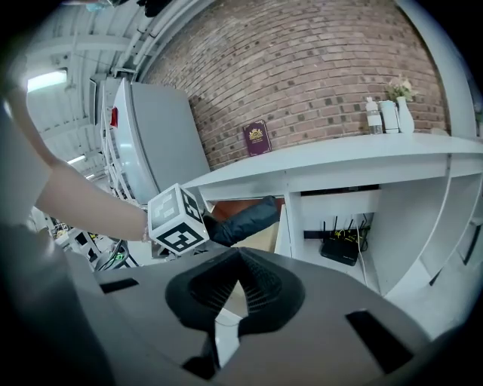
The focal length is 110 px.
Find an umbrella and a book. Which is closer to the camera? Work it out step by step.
Umbrella: at (244, 219), depth: about 24.6 cm
Book: at (258, 139), depth: about 72.6 cm
Depths: 24.6 < 72.6
Closer: umbrella
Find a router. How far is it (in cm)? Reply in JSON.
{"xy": [338, 248], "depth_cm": 62.9}
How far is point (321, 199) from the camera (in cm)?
60.6
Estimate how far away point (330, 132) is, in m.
0.544
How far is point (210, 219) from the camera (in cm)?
27.5
